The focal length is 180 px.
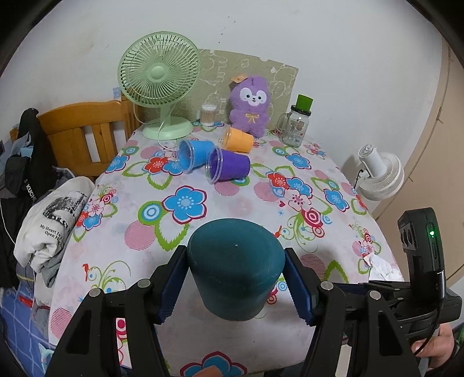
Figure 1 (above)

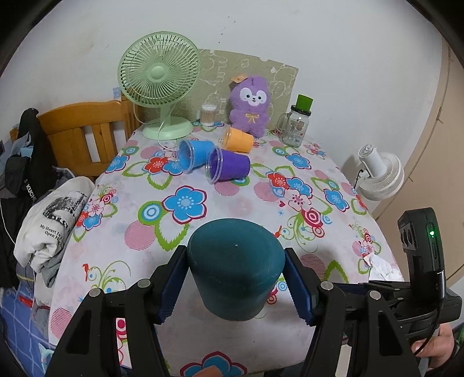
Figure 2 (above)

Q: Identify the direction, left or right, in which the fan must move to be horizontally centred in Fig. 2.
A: Right.
